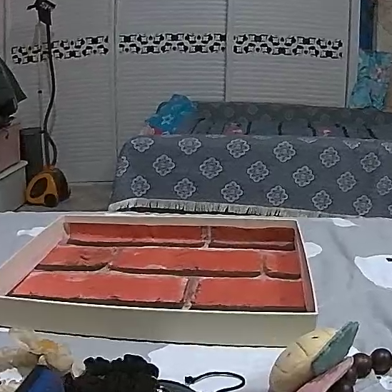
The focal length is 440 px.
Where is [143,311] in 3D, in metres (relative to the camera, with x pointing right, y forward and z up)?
(-0.046, 0.365, -0.097)

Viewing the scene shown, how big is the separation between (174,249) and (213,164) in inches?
44.66

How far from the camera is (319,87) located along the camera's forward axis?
353.1cm

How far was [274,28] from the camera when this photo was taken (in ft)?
11.22

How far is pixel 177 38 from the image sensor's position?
349.3cm

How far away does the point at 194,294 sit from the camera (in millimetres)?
451

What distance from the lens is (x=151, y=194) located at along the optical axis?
5.612 feet

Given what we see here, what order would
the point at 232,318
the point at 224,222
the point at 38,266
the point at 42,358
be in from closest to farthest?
the point at 42,358
the point at 232,318
the point at 38,266
the point at 224,222

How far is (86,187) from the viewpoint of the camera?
3708 mm

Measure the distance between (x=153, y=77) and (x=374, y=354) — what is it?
3.49 metres

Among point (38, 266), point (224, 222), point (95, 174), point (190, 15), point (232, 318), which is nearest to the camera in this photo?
point (232, 318)

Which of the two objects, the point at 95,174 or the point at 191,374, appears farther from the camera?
the point at 95,174

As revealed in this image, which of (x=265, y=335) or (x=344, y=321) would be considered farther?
(x=344, y=321)

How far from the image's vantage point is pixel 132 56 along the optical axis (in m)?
3.54

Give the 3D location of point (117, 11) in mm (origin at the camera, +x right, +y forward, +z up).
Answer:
(-678, 3444, 1549)

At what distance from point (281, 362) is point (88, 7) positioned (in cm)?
372.6

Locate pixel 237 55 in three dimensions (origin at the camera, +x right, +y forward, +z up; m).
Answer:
(0.321, 3.506, 1.165)

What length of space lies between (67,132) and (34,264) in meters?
3.37

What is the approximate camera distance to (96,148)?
3734 mm

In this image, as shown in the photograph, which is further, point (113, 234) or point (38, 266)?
point (113, 234)

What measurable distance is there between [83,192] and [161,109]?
3.267ft

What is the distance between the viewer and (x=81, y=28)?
349.5 centimetres

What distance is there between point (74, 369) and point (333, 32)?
11.876 feet
